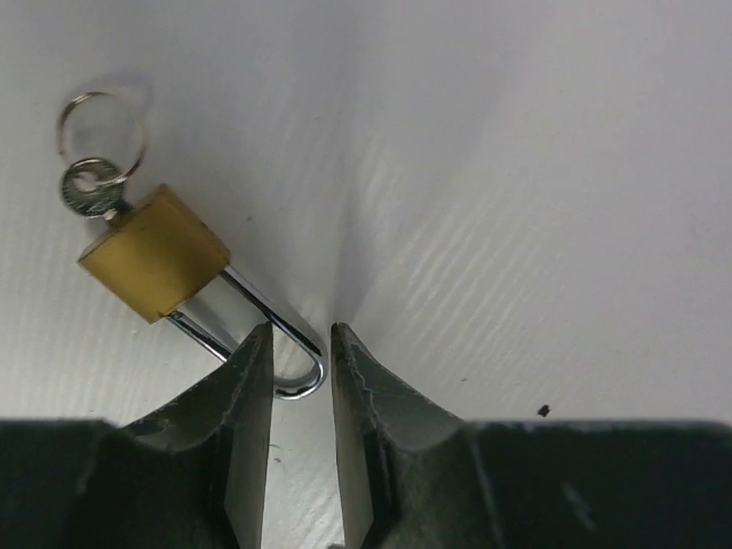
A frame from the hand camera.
estimated depth of the small brass padlock @ (158, 256) = 12.4 cm
the small brass padlock @ (158, 256) lateral side = left
